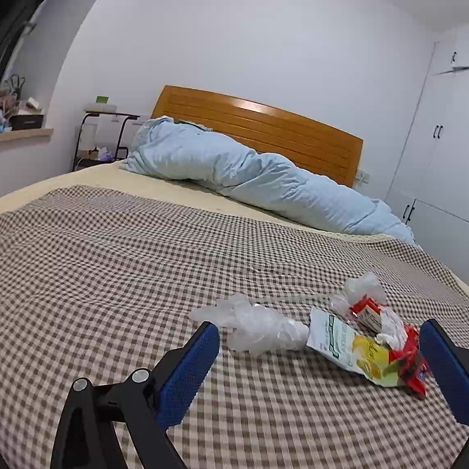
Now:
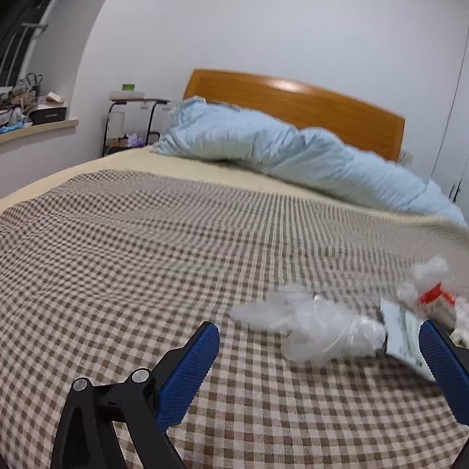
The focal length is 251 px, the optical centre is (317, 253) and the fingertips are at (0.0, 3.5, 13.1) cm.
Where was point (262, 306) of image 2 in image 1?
[213, 310]
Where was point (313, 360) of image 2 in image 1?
[250, 351]
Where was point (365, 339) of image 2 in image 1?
[287, 334]
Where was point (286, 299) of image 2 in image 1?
[231, 305]
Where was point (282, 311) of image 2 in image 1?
[227, 313]
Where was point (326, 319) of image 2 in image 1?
[258, 318]
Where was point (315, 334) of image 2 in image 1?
[249, 329]
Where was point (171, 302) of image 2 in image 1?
[143, 307]
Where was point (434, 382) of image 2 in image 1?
[354, 373]
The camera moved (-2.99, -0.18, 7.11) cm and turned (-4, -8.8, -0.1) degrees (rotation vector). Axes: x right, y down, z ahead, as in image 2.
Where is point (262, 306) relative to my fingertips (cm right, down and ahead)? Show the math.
Same point in image 1: (213, 310)
Lens distortion: too large to triangulate
Depth ≈ 22.7 cm
Right of the camera ≈ -5.1 cm
Down from the camera ≈ 5.0 cm
Offset = (right, down, depth) - fingertips = (-5.1, 5.0, 22.7) - (0.0, 3.5, 13.1) = (-5.1, 1.5, 9.6) cm
Between the fingers? no
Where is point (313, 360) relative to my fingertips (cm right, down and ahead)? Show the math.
Same point in image 1: (250, 351)
Lens distortion: too large to triangulate
Depth ≈ 20.2 cm
Right of the camera ≈ -0.4 cm
Down from the camera ≈ 9.1 cm
Offset = (right, down, depth) - fingertips = (-0.4, 9.1, 20.2) - (0.0, 3.5, 13.1) = (-0.4, 5.6, 7.1) cm
Between the fingers? no
